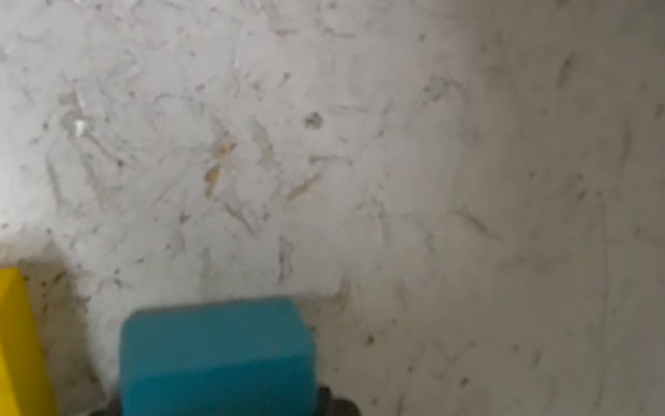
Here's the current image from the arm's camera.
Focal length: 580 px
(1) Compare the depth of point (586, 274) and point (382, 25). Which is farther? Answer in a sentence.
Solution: Comparing how far point (586, 274) and point (382, 25) are from the camera, the farther is point (586, 274).
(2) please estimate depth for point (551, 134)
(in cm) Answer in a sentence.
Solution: Point (551, 134) appears at a camera distance of 10.3 cm.
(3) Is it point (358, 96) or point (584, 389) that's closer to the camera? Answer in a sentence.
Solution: In the comparison between point (358, 96) and point (584, 389), the closer to the camera is point (358, 96).
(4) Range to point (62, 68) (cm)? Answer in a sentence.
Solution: The camera is separated from point (62, 68) by 7.4 cm.
